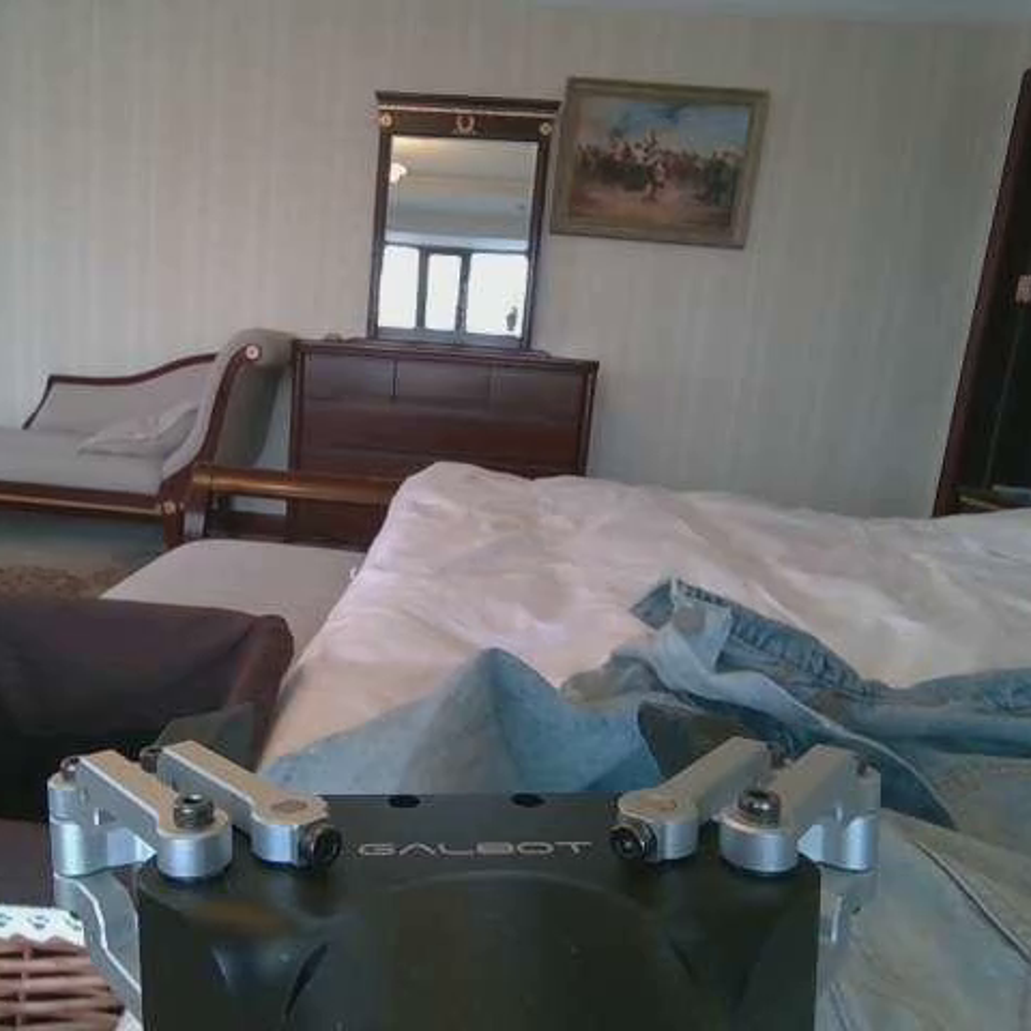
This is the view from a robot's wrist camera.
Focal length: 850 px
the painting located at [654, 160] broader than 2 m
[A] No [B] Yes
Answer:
A
